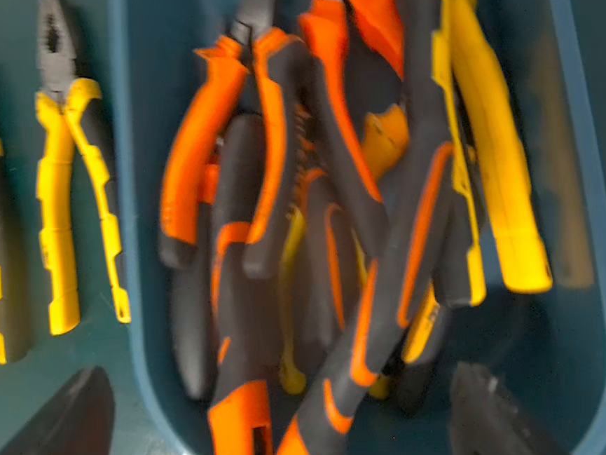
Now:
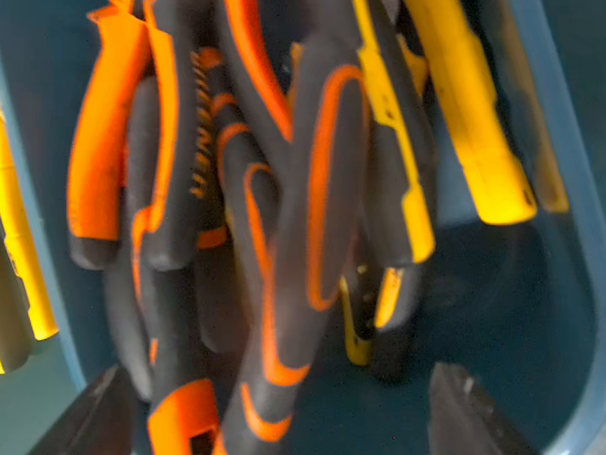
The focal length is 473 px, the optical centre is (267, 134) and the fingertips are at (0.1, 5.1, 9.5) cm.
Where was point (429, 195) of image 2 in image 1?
[482, 254]
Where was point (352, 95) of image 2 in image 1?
[448, 165]
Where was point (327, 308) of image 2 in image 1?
[408, 324]
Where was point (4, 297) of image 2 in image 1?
[19, 287]
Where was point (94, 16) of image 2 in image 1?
[204, 53]
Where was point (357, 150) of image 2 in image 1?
[443, 207]
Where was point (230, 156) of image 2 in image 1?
[312, 194]
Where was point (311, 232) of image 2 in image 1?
[410, 261]
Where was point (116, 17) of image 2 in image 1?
[224, 59]
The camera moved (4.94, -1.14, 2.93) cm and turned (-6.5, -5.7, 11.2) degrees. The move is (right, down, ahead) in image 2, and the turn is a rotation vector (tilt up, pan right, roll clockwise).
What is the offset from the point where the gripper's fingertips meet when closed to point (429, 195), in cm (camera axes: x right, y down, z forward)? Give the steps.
In image 1: (482, 254)
Lens distortion: small
With the camera's turn undone = (482, 254) rotated by (6.5, 5.7, -11.2) degrees = (552, 154)
Disparity in x = 552 - 429 = 123 px
Pixels from centre = 552 - 267 = 285 px
Depth = (focal length · move right - pixels from centre · move ahead) / disparity = (473 · 4.94 - 285 · 2.93) / 123 = (2336.62 - 835.05) / 123 = 1501.57 / 123 = 12.2 cm
Right of the camera = (x - centre x) · depth / focal length = (429 - 267) · 12.2 / 473 = 4.2 cm
Down from the camera = (y - centre y) · depth / focal length = (195 - 134) · 12.2 / 473 = 1.6 cm
Offset = (right, down, depth) - fingertips = (4.2, 1.6, 12.2) - (0.1, 5.1, 9.5) = (4.1, -3.5, 2.7) cm
Would the fingertips close on that exact spot? no
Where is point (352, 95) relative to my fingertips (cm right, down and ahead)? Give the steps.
In image 1: (448, 165)
Lens distortion: small
With the camera's turn undone = (448, 165) rotated by (6.5, 5.7, -11.2) degrees = (502, 70)
Disparity in x = 502 - 352 = 150 px
Pixels from centre = 502 - 267 = 235 px
Depth = (focal length · move right - pixels from centre · move ahead) / disparity = (473 · 4.94 - 235 · 2.93) / 150 = (2336.62 - 688.55) / 150 = 1648.07 / 150 = 11.0 cm
Right of the camera = (x - centre x) · depth / focal length = (352 - 267) · 11.0 / 473 = 2.0 cm
Down from the camera = (y - centre y) · depth / focal length = (95 - 134) · 11.0 / 473 = -0.9 cm
Offset = (right, down, depth) - fingertips = (2.0, -0.9, 11.0) - (0.1, 5.1, 9.5) = (1.9, -6.0, 1.5) cm
Would the fingertips close on that exact spot? no
